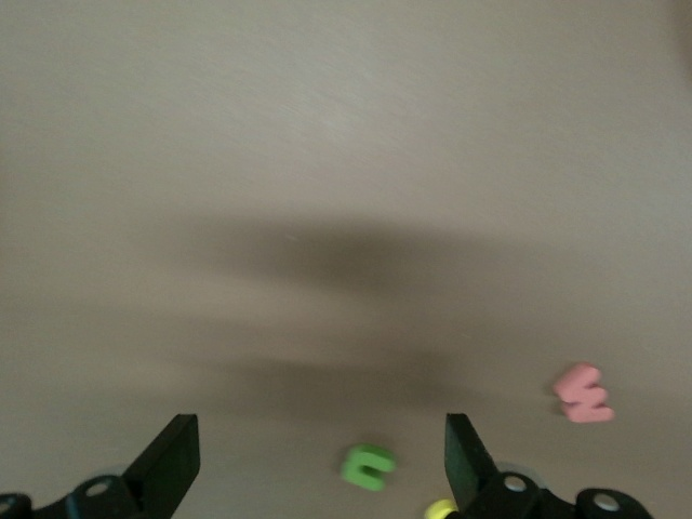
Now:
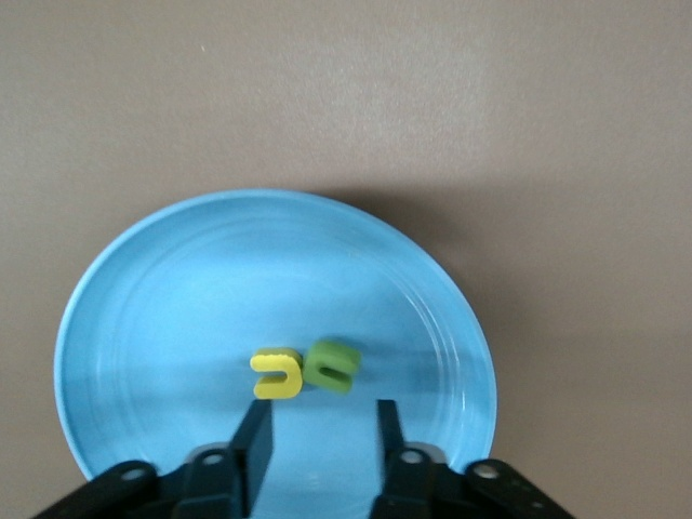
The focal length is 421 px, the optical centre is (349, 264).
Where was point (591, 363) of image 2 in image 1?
[39, 206]
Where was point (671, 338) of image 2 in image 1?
[111, 198]
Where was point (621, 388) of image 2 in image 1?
[67, 238]
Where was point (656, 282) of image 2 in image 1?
[96, 139]
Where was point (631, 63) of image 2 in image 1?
out of view
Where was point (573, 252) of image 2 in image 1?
[17, 87]
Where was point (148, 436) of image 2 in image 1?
out of view
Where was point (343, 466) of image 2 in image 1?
out of view
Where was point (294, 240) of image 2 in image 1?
out of view
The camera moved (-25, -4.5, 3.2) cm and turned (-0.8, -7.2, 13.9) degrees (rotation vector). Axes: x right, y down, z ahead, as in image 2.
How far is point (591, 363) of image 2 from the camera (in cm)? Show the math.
Match in image 1: (39, 206)
Lens distortion: small
Corrected for the turn = (39, 206) rotated by (0.8, 7.2, -13.9) degrees = (109, 269)
Disparity in x = 109 - 591 = -482 px
Pixels from centre = 109 - 349 = -240 px
Depth = (focal length · move right - pixels from centre · move ahead) / disparity = (421 · (-25) - (-240) · 3.2) / (-482) = (-10525 - (-768)) / (-482) = -9757 / (-482) = 20.2 cm
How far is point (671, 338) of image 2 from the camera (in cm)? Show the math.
Match in image 1: (111, 198)
Lens distortion: small
Corrected for the turn = (111, 198) rotated by (0.8, 7.2, -13.9) degrees = (167, 246)
Disparity in x = 167 - 671 = -504 px
Pixels from centre = 167 - 349 = -182 px
Depth = (focal length · move right - pixels from centre · move ahead) / disparity = (421 · (-25) - (-182) · 3.2) / (-504) = (-10525 - (-582.4)) / (-504) = -9942.6 / (-504) = 19.7 cm
